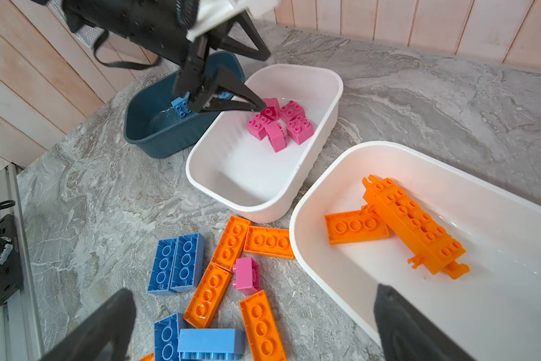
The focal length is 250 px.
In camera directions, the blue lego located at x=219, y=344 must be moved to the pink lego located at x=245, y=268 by 1.0 inches to the right, 2.2 inches up and 1.4 inches forward.
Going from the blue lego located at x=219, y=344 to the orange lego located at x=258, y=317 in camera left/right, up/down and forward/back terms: 1.6 inches to the right, 0.5 inches up and 0.9 inches forward.
